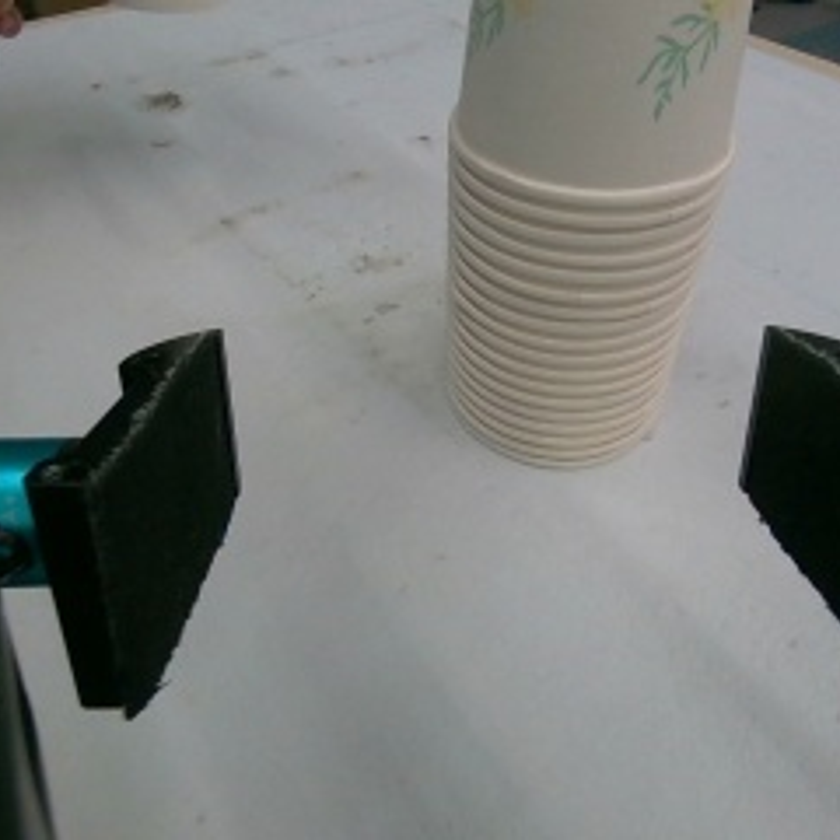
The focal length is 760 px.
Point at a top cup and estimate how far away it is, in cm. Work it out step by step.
Location: (596, 78)
Edges: (463, 94), (733, 94)
Apparent size = 733 - 463 = 270 px
Real size: about 6.0 cm
Distance from the camera = focal length * real size / apparent size = 760 * 6.0 / 270 = 16.9 cm
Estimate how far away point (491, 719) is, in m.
0.181
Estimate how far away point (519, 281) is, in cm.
19.3
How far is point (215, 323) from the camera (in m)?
0.288
